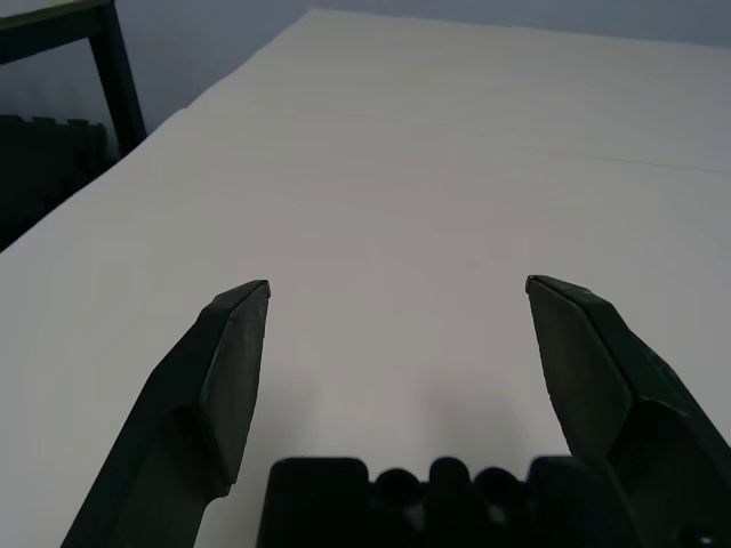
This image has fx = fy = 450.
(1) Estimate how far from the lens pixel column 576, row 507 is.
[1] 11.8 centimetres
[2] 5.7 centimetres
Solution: 2
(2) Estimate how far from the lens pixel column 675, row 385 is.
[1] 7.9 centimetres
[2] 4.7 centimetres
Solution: 1
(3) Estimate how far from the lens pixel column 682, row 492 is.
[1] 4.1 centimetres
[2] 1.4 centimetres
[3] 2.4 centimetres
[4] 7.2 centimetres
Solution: 4
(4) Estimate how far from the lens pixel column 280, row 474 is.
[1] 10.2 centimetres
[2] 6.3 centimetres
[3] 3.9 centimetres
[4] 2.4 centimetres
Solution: 2
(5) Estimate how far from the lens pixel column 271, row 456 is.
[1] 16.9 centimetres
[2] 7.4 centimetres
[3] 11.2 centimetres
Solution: 1
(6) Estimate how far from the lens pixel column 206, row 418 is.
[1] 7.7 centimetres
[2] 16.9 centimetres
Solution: 1
